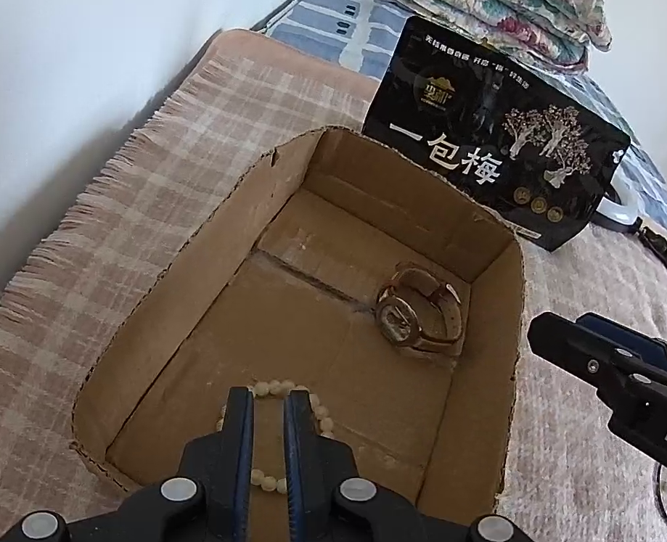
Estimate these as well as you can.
Query: Along the viewing direction, how far away is the spot at pixel (142, 287)?
(A) 9.8 inches (B) 5.6 inches
Result: (A)
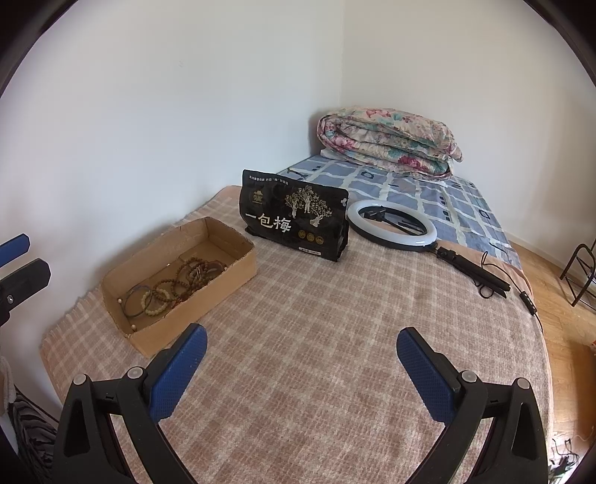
Query: Along the viewing direction, how far away is the spot at pixel (341, 250)?
(A) 18.3 inches (B) 36.7 inches
Result: (A)
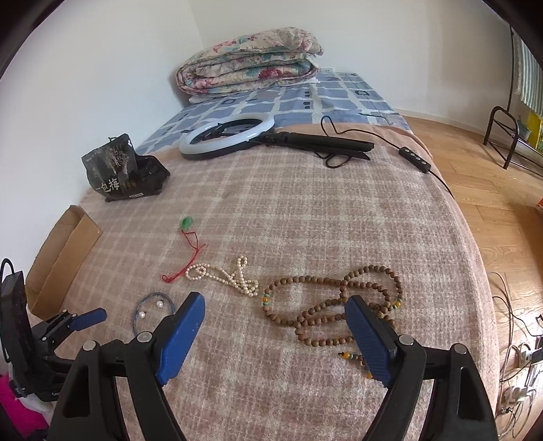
Query: Along the viewing direction, how far away is the spot at pixel (215, 402)?
(A) 5.5 inches (B) 0.6 inches (C) 1.3 inches (D) 2.7 inches
Result: (A)
